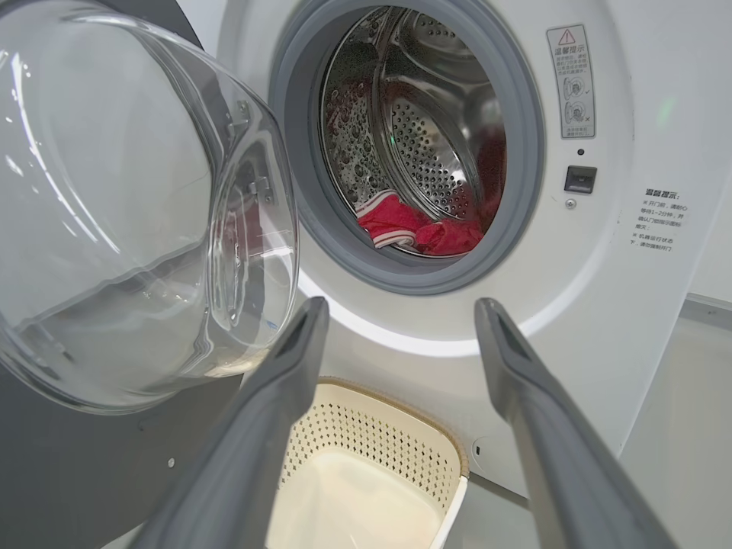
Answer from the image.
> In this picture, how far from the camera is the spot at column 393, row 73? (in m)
Close to 0.722m.
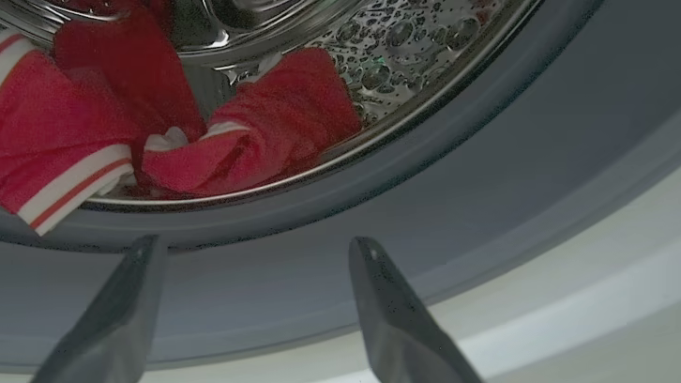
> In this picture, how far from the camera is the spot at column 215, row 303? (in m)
Close to 0.159m.
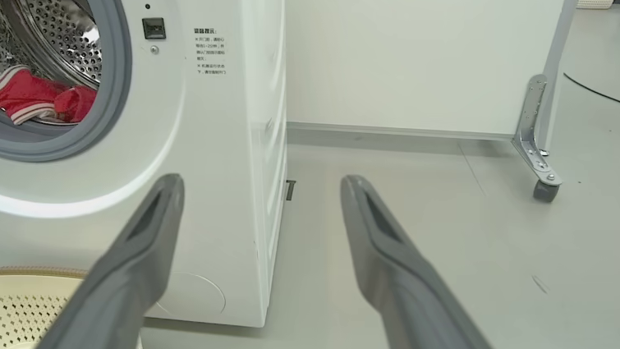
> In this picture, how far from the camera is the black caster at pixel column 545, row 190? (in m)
Close to 0.930m.
